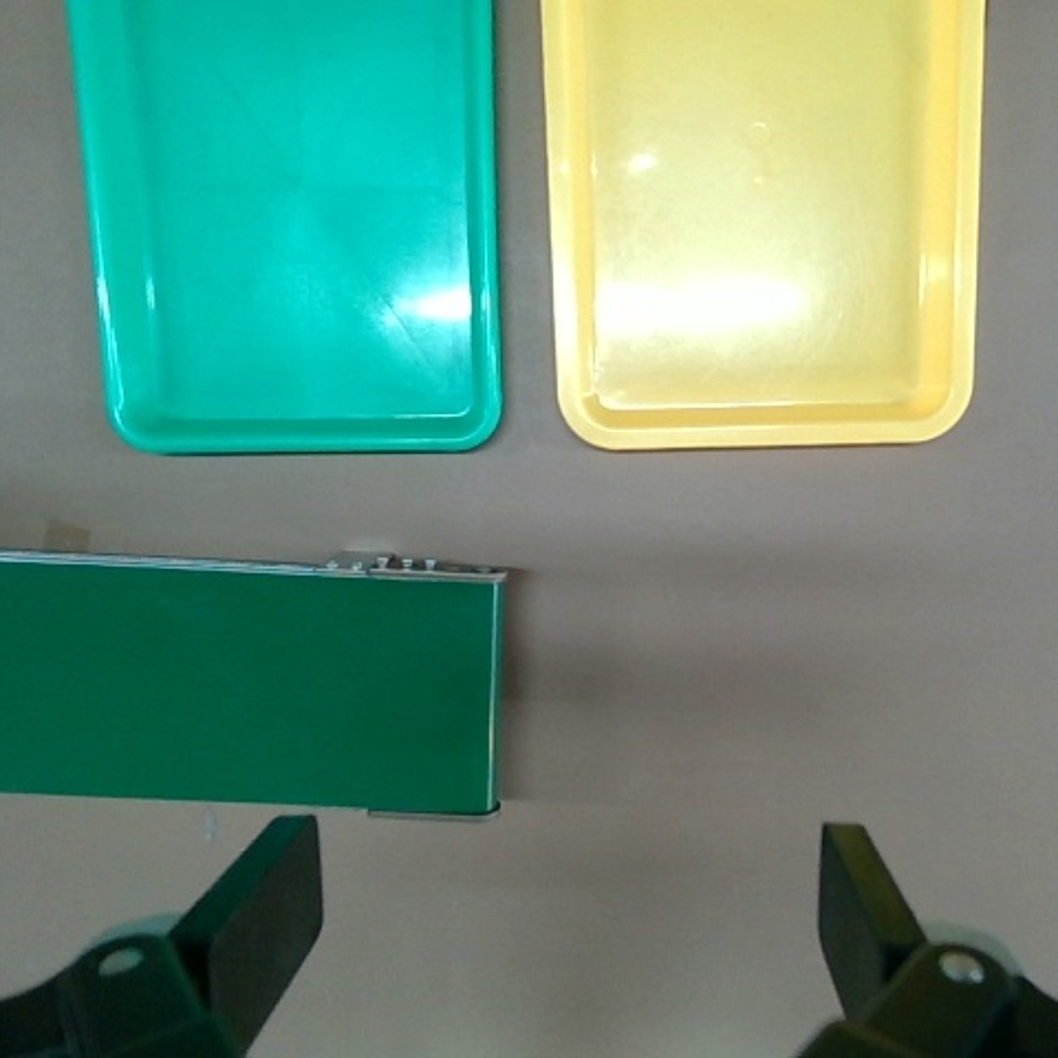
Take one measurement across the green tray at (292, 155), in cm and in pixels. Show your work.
Actual span ~ 25.1 cm
Edges: (91, 229), (494, 221)
Span in the image = sqrt((494 - 91)**2 + (229 - 221)**2) = 403 px
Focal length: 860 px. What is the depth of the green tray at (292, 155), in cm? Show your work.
Distance from the camera = focal length * actual span / span in the image = 860 * 25.1 / 403 = 53.6 cm
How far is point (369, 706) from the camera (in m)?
0.527
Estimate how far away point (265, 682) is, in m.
0.522
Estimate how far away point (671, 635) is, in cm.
59.0
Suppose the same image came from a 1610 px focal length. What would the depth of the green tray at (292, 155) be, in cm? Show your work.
Distance from the camera = focal length * actual span / span in the image = 1610 * 25.1 / 403 = 100.3 cm
